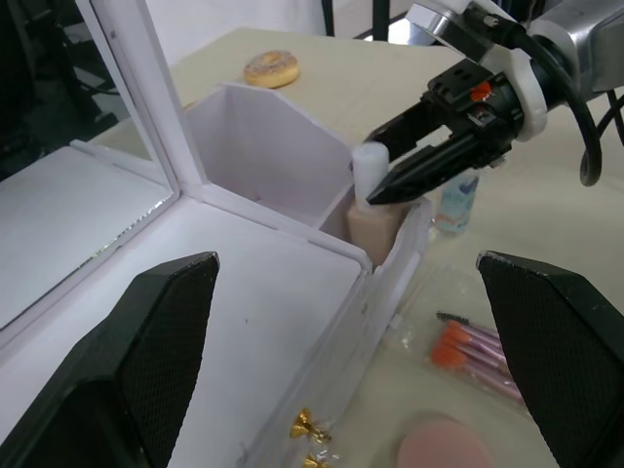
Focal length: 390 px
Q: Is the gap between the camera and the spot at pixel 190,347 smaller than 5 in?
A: yes
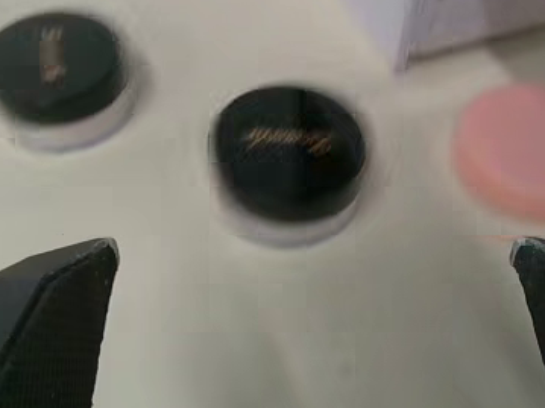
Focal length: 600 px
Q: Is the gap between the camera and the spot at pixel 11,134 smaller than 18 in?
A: yes
